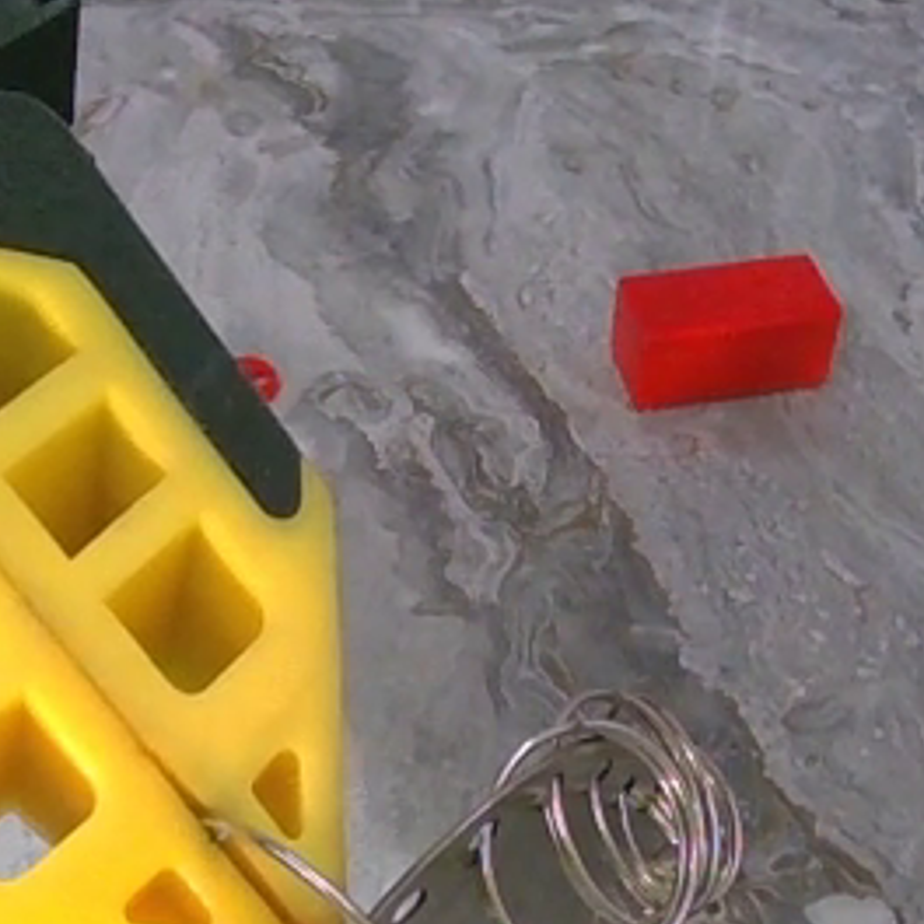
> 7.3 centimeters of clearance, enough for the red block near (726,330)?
Yep.
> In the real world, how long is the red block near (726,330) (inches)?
2.6 inches.
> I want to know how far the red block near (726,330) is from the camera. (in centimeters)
39.3 centimeters.
